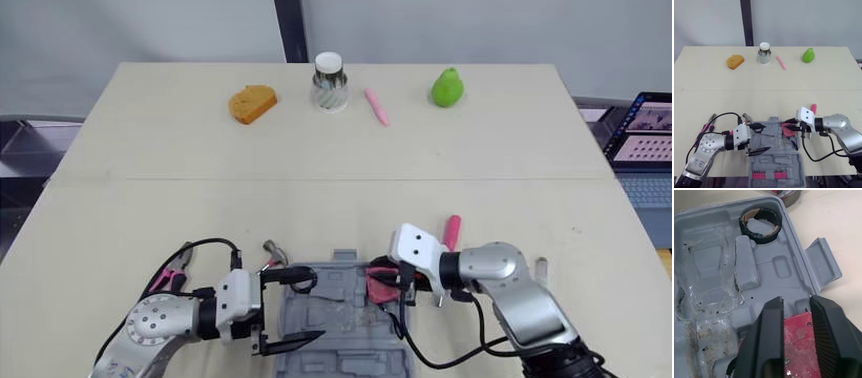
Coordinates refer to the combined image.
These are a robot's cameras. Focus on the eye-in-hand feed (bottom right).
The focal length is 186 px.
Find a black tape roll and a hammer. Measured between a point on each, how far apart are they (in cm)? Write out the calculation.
Black tape roll: pixel (760, 223), depth: about 19.9 cm
Hammer: pixel (789, 191), depth: about 21.6 cm
Offset across the image: about 5.4 cm
Depth offset = 21.6 - 19.9 = 1.7 cm
Straight-line distance = sqrt(offset across the image^2 + depth offset^2) = sqrt(5.4^2 + 1.7^2) = 5.7 cm
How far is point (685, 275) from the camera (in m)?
0.17
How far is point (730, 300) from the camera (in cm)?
16.0
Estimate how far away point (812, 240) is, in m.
0.20
